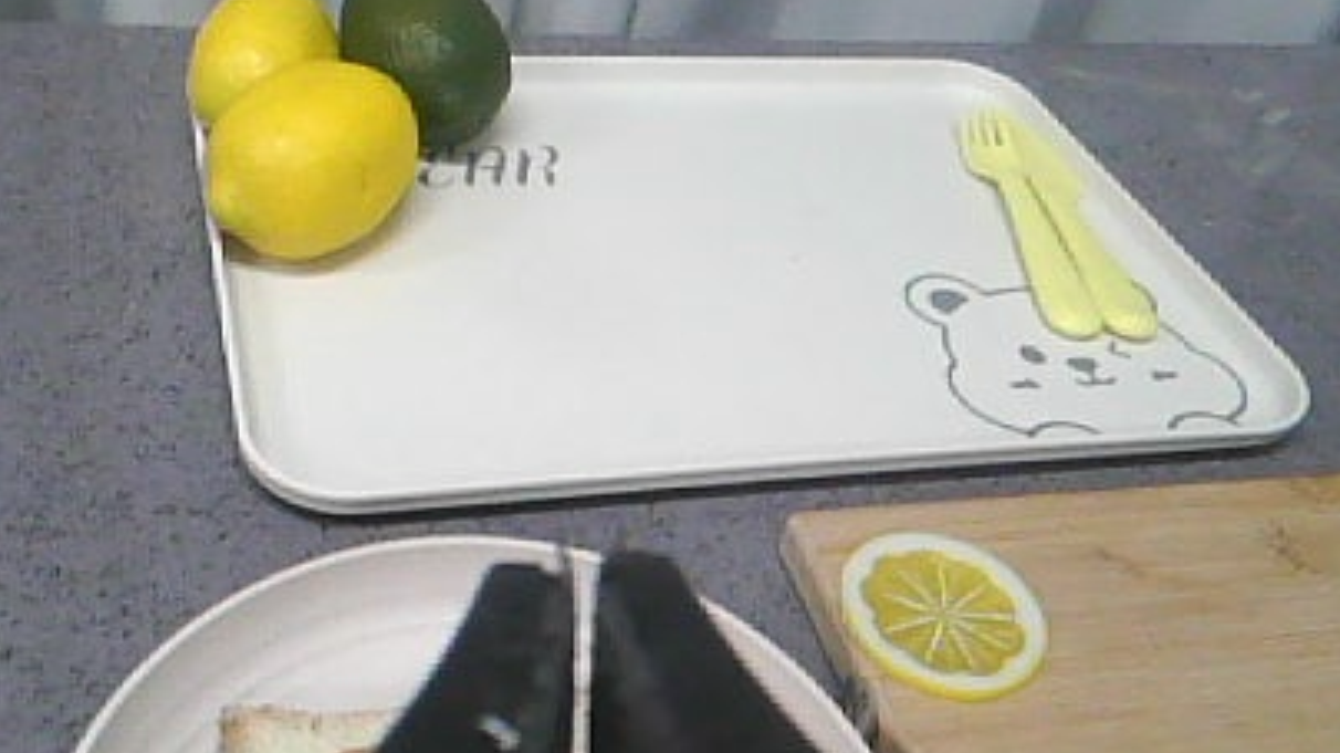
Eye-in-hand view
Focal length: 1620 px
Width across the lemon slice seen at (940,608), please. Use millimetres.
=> Looks like 58 mm.
